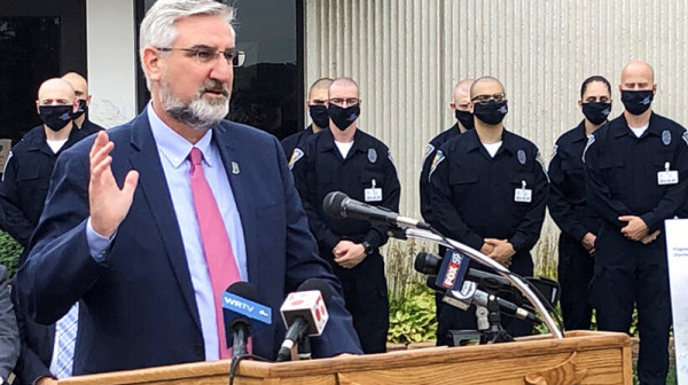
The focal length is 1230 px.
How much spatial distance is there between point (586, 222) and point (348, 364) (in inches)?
288

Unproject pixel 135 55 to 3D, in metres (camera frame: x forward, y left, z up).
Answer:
(11.23, 1.90, 1.25)

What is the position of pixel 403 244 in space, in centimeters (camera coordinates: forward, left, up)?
(1122, -54, -47)

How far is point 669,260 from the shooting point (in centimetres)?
633

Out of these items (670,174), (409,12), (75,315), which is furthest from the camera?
(409,12)

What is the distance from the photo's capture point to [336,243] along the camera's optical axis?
29.2 ft

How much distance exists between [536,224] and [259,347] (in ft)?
18.9

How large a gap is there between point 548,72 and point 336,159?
3378mm

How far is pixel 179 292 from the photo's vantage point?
3379 millimetres

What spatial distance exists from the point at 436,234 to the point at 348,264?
5.66m

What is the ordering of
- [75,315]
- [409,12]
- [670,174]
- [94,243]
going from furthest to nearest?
[409,12] → [670,174] → [75,315] → [94,243]

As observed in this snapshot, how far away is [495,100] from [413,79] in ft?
8.78

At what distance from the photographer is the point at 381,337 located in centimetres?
936

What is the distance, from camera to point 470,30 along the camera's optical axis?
1173 centimetres

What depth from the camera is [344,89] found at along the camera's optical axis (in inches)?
363

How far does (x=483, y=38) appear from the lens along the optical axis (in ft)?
38.5

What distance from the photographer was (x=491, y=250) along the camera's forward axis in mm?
8718

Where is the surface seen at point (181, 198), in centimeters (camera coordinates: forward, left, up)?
(351, 46, -2)

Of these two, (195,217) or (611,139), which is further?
(611,139)

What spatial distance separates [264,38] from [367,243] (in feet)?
11.3

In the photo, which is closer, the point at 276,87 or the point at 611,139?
the point at 611,139

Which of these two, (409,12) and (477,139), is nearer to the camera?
(477,139)

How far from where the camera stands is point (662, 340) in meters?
8.85
